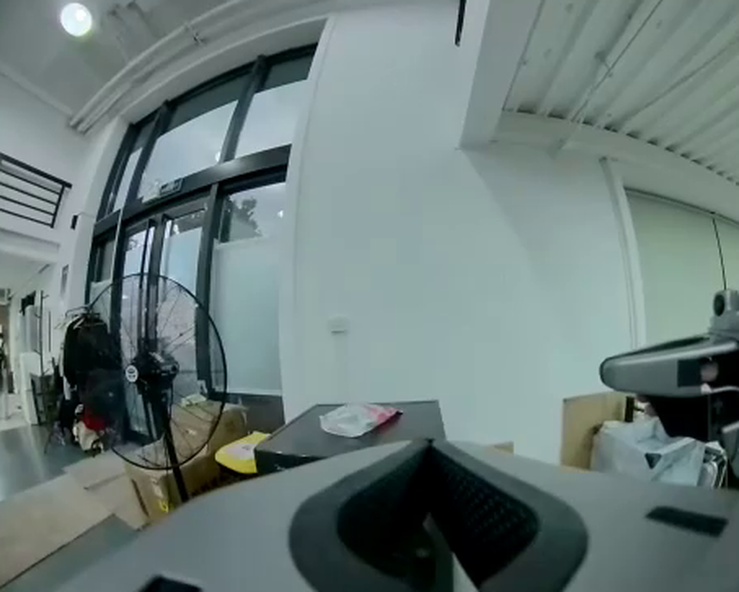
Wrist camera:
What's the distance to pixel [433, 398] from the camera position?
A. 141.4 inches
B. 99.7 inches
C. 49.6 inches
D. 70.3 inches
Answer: C
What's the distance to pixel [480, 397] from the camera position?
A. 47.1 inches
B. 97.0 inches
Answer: A
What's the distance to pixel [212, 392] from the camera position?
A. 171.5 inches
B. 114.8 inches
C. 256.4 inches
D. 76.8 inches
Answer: D
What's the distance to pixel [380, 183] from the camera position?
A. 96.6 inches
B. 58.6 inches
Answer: B
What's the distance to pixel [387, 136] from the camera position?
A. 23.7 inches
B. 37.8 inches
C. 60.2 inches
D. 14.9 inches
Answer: C
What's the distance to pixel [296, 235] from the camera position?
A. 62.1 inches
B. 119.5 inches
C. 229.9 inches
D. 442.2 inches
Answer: A
